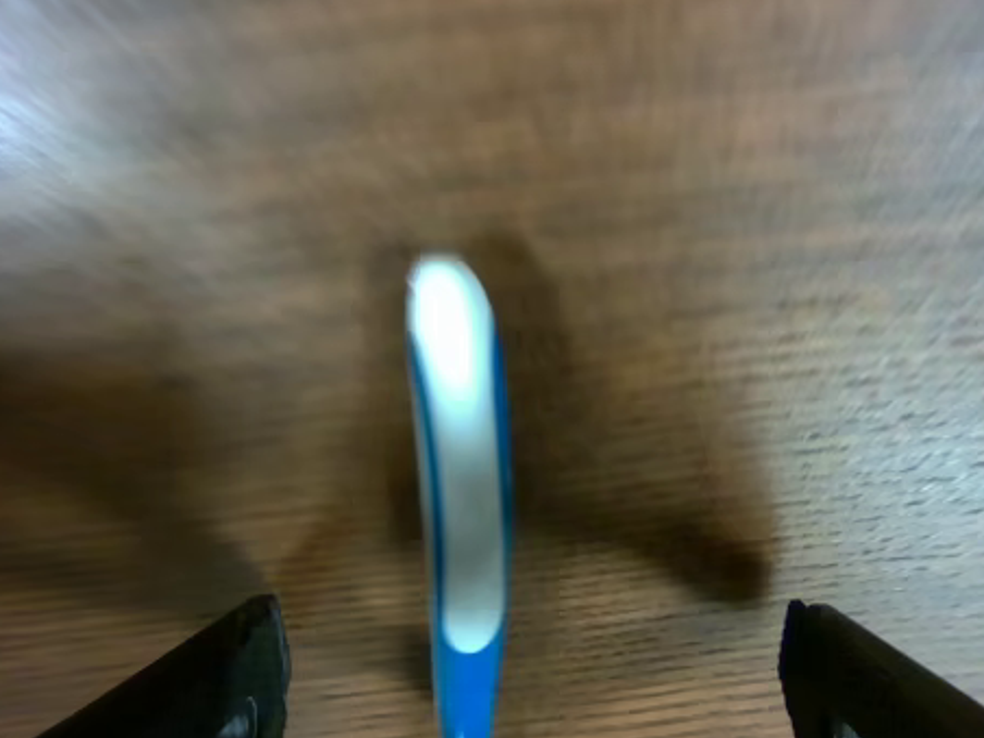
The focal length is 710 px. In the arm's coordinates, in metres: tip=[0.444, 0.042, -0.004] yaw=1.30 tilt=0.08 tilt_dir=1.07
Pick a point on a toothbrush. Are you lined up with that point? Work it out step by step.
Toothbrush: at (456, 351)
Where the gripper would land: (548, 602)
Error right in the image ≈ -0.011 m
Error up in the image ≈ 0.043 m
Image right, in the arm's axes = (cos(yaw), sin(yaw)) = (cos(1.30), sin(1.30)) = (0.267, 0.964)
Image up, in the arm's axes = (-sin(yaw), cos(yaw)) = (-0.964, 0.267)
Move = error right × image right + error up × image up = -0.011 × (0.267, 0.964) + 0.043 × (-0.964, 0.267) = (-0.044, 0.001) m
New position = tip + move = (0.444, 0.042) + (-0.044, 0.001) = (0.400, 0.043) m
Length of the move = √((-0.044)² + 0.001²) = 0.044 m
Lined up (within 0.02 m)? 0.044 ≥ 0.02, so no
